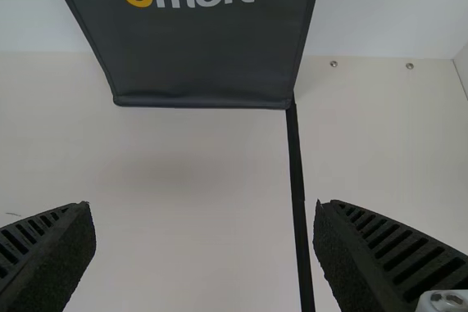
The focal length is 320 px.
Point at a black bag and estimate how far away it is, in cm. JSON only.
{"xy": [171, 50], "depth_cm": 43.3}
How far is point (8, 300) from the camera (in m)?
0.069
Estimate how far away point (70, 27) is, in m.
0.544
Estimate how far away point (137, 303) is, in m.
0.406
